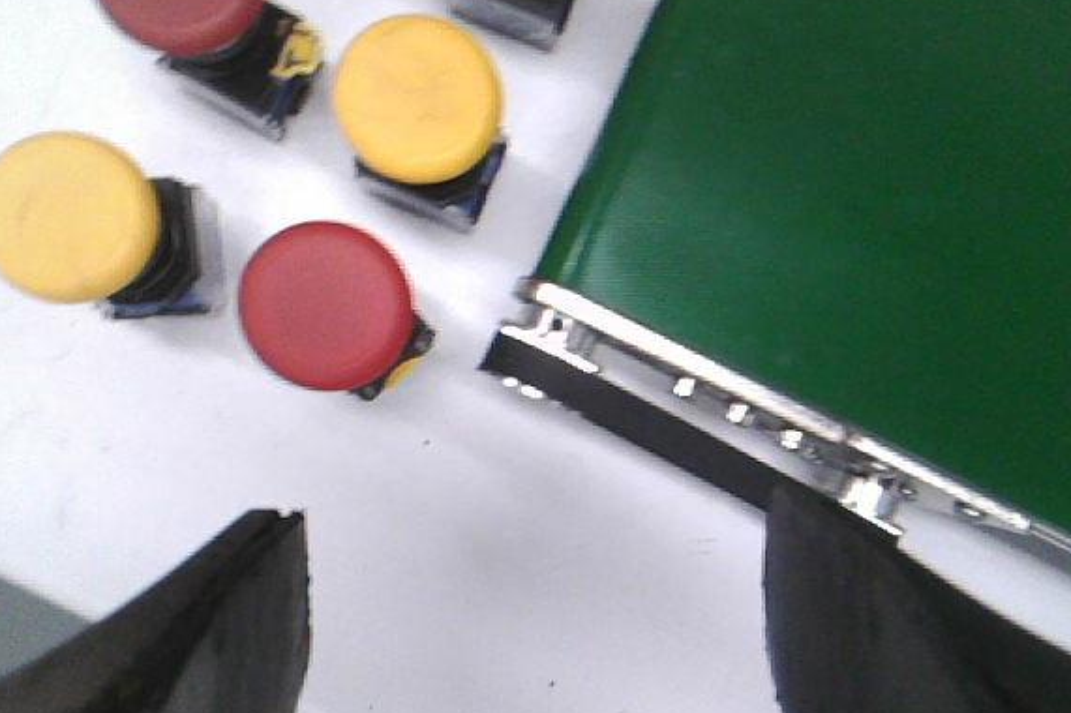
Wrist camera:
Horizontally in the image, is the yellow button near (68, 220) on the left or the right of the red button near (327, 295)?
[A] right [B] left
[B]

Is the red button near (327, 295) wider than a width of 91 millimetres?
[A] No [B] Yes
[A]

